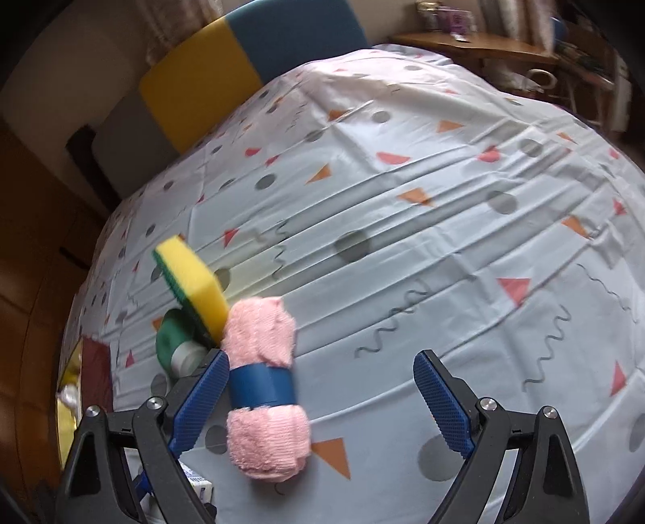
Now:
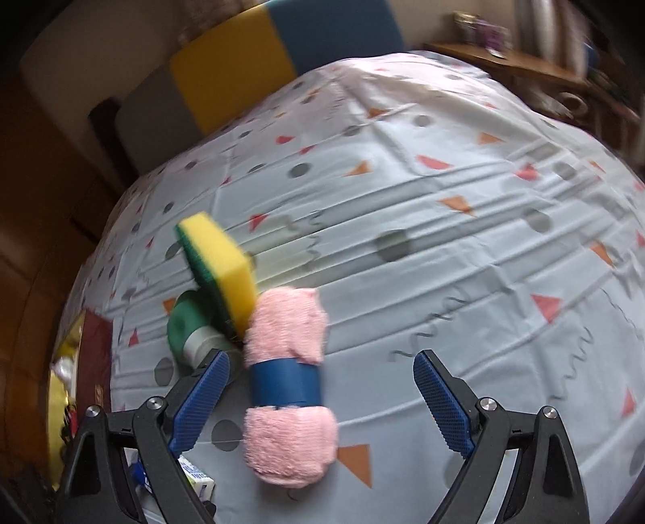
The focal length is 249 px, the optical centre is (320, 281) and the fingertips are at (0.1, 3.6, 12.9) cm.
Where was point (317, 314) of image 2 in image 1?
[283, 320]
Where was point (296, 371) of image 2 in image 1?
[267, 374]
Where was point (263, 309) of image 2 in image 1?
[233, 320]
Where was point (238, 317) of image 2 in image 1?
[213, 330]
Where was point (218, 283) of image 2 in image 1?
[191, 301]
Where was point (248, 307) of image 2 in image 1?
[221, 319]
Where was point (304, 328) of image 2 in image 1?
[271, 334]
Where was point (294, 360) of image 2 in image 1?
[264, 364]
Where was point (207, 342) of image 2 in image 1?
[190, 355]
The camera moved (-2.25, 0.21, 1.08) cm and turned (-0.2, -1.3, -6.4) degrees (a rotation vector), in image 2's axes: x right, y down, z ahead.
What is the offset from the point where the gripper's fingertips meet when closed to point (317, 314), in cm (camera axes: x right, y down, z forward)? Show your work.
Same point in image 1: (283, 320)
Lens distortion: small
With the camera's turn undone = (283, 320) rotated by (0.2, 1.3, 6.4) degrees = (285, 315)
Parallax in x = 285 − 317 = -32 px
Pixels from centre = 285 − 320 = -35 px
Depth = (focal length × move right − pixels from centre × move ahead) ÷ parallax = (249 × (-2.25) − (-35) × 1.08) ÷ (-32) = (-560.25 − (-37.8)) ÷ (-32) = -522.45 ÷ (-32) = 16.3 cm
Right of the camera = (x − centre x) × depth ÷ focal length = (317 − 320) × 16.3 ÷ 249 = -0.2 cm
Down from the camera = (y − centre y) × depth ÷ focal length = (314 − 281) × 16.3 ÷ 249 = 2.2 cm
Offset = (right, down, depth) − fingertips = (-0.2, 2.2, 16.3) − (0.1, 3.6, 12.9) = (-0.3, -1.4, 3.4) cm
Between the fingers? no
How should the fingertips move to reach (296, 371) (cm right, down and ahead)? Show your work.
Same point in image 1: (267, 374)
Lens distortion: too large to triangulate
Estimated depth ≈ 13.4 cm
Right of the camera ≈ -1.4 cm
Down from the camera ≈ 5.1 cm
Offset = (right, down, depth) − fingertips = (-1.4, 5.1, 13.4) − (0.1, 3.6, 12.9) = (-1.5, 1.5, 0.5) cm
Between the fingers? maybe
